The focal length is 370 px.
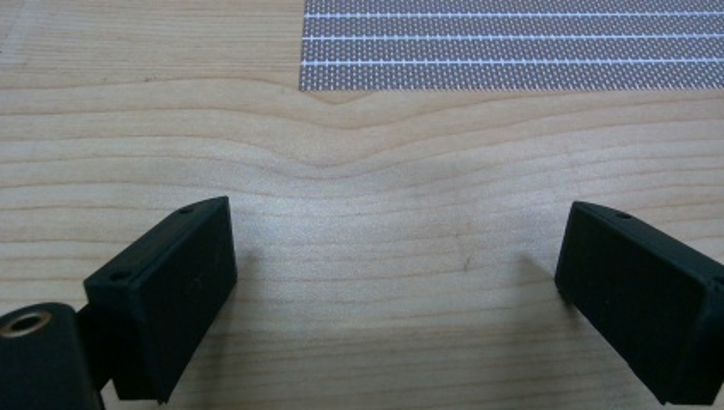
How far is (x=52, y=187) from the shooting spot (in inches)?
4.38

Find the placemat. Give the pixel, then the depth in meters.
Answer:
(513, 43), 0.137 meters

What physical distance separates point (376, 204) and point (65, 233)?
90 mm

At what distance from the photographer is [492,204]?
110 millimetres

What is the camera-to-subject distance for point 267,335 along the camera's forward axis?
0.307 feet

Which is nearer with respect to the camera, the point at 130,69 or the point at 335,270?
the point at 335,270

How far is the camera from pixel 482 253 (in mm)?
103

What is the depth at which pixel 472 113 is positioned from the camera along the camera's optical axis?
12.3 centimetres

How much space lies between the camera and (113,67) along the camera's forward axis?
5.17 inches

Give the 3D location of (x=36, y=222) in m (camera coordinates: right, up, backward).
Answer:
(-0.094, -0.005, -0.106)

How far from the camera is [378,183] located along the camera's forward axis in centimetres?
11.2

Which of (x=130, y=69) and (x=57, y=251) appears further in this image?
(x=130, y=69)

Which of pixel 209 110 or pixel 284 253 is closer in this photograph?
pixel 284 253

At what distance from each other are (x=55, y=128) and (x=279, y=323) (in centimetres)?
10.0

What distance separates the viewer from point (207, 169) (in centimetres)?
11.4

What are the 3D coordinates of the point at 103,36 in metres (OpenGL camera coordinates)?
(-0.097, 0.063, -0.138)

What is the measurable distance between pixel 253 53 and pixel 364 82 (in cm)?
4.3

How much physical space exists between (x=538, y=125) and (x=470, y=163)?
29 millimetres
